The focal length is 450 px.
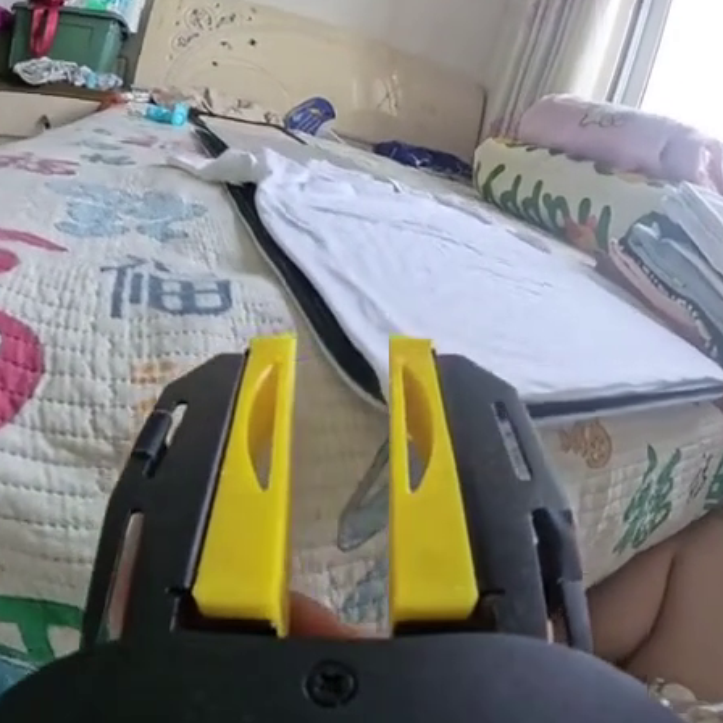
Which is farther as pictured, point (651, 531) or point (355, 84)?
point (355, 84)

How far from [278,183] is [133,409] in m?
0.656

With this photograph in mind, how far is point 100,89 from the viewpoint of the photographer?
220.5cm

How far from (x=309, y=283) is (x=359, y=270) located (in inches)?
3.45

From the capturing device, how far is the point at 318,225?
25.99 inches

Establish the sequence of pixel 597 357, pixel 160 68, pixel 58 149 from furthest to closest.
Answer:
pixel 160 68, pixel 58 149, pixel 597 357

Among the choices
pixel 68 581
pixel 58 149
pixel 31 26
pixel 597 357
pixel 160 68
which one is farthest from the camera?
pixel 160 68

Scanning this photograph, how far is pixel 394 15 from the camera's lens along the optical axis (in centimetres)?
309.6

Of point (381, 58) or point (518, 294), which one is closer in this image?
point (518, 294)

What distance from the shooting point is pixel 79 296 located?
0.324 m

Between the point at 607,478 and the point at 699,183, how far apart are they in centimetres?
190.4

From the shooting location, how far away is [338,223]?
0.705 metres

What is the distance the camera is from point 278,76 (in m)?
3.053

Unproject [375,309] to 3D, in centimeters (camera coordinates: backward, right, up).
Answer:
(-44.5, 1.4, 5.2)

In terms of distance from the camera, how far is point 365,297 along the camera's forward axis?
46.0cm

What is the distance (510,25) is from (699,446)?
418.1 centimetres

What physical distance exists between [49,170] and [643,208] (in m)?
1.994

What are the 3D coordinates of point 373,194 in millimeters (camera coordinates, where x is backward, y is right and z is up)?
(-1056, 31, 406)

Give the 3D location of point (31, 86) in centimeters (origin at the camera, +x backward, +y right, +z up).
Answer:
(-194.1, -197.9, 161.5)

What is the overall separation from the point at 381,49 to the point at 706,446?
149.21 inches

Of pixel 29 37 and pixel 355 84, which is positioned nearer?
pixel 29 37

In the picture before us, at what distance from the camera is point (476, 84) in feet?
12.012

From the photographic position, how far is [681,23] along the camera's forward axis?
2.391 metres
